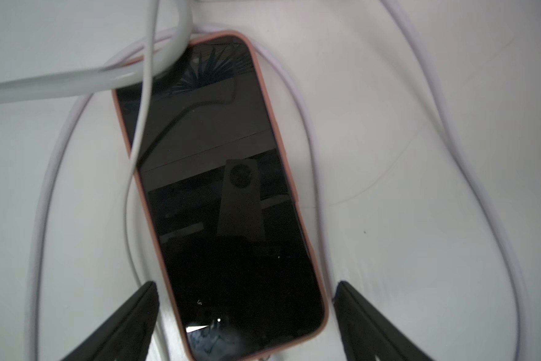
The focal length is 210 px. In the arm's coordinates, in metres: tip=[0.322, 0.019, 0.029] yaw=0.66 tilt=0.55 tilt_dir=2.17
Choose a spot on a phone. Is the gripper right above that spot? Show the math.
Phone: at (237, 258)
Where the gripper would land: (246, 286)
Gap right in the image ≈ -0.005 m
Gap up in the image ≈ 0.013 m
Image right, in the arm's axes = (cos(yaw), sin(yaw)) = (cos(0.66), sin(0.66)) = (0.790, 0.613)
Image up, in the arm's axes = (-sin(yaw), cos(yaw)) = (-0.613, 0.790)
Move = gap right · image right + gap up · image up = -0.005 · (0.790, 0.613) + 0.013 · (-0.613, 0.790) = (-0.012, 0.007) m
Target = tip + move = (0.322, 0.019) + (-0.012, 0.007) = (0.310, 0.026) m
Length of the move = √((-0.012)² + 0.007²) = 0.014 m
Lined up (within 0.02 m)? 0.014 < 0.02, so yes
